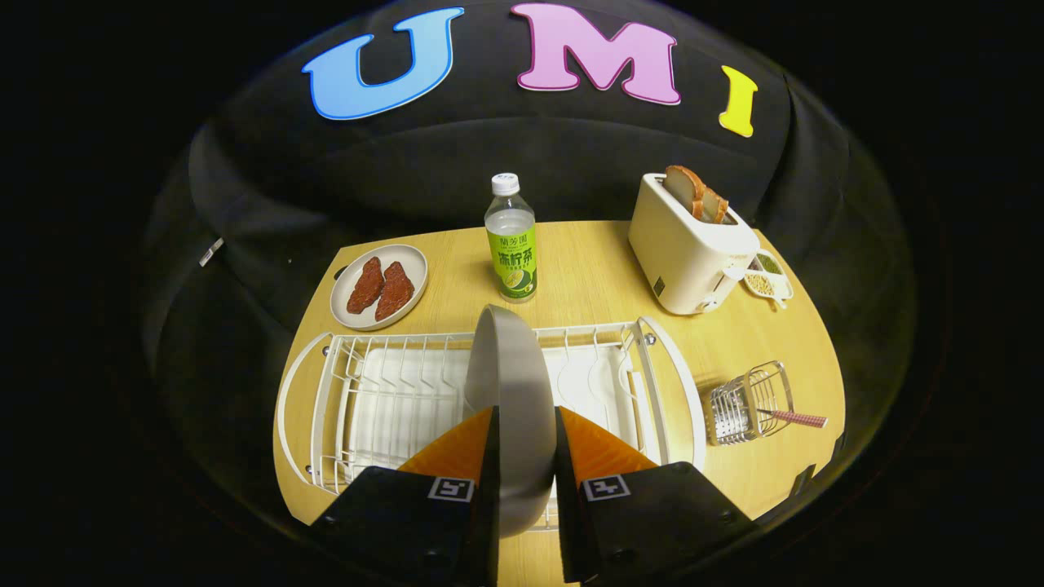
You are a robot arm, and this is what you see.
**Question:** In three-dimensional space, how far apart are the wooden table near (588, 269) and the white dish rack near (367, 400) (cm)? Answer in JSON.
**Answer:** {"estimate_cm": 41.7}

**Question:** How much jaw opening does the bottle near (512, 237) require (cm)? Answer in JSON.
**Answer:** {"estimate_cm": 5.6}

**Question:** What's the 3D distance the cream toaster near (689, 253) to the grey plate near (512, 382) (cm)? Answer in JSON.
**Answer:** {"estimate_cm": 29.2}

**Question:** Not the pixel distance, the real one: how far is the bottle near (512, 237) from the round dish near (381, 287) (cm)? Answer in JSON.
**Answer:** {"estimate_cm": 26.8}

